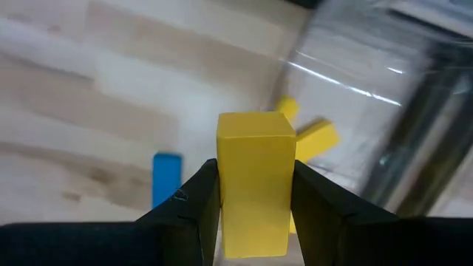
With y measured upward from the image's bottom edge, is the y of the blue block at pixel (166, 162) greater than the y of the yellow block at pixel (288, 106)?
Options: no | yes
no

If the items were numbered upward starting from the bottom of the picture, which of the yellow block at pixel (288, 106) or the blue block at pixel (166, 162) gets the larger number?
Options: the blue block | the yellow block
the yellow block

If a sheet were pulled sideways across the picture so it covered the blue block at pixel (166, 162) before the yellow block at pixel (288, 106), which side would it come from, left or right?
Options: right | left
left

